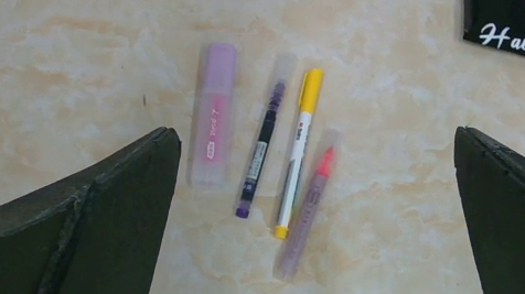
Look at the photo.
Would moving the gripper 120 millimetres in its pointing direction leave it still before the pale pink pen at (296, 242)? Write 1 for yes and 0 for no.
0
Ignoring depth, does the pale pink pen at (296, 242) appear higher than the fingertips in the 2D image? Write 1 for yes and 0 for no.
0.
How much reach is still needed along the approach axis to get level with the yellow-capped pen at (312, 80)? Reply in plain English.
The fingertips would come level with the yellow-capped pen at (312, 80) after a forward move of 176 millimetres.
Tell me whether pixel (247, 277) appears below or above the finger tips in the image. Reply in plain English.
Pixel (247, 277) appears below the finger tips in the image.
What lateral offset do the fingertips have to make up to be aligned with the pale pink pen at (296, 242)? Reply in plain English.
The left/right gap between the gripper fingers and the pale pink pen at (296, 242) measures 14 millimetres to the left.
